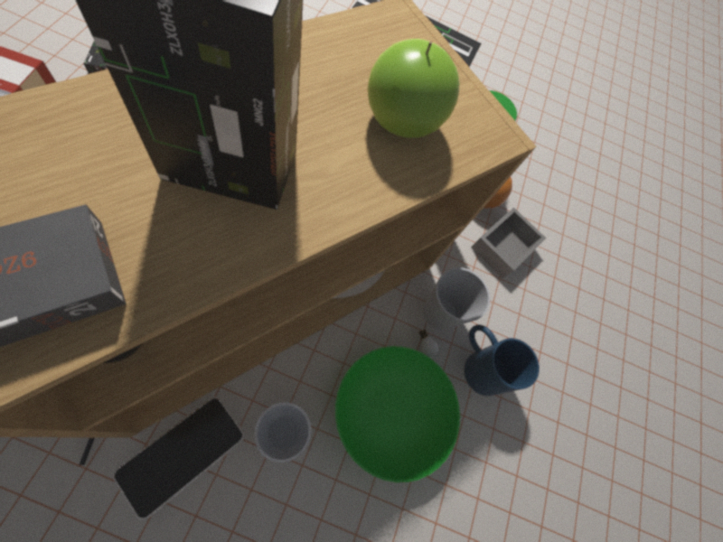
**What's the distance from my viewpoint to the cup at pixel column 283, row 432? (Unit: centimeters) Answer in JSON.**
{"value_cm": 55.0}

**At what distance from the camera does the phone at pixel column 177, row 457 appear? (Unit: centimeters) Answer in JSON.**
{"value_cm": 51.3}

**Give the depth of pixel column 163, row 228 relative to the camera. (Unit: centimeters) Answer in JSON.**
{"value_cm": 30.0}

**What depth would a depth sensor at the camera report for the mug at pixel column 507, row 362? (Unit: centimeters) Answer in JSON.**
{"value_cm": 62.9}

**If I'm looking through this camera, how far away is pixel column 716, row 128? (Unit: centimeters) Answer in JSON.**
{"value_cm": 98.7}

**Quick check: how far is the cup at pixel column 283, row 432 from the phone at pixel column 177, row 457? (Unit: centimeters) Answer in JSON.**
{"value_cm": 13.5}

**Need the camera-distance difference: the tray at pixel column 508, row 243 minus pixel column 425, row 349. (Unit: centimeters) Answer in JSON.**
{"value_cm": 12.4}

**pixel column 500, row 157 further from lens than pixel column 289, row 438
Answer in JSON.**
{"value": false}

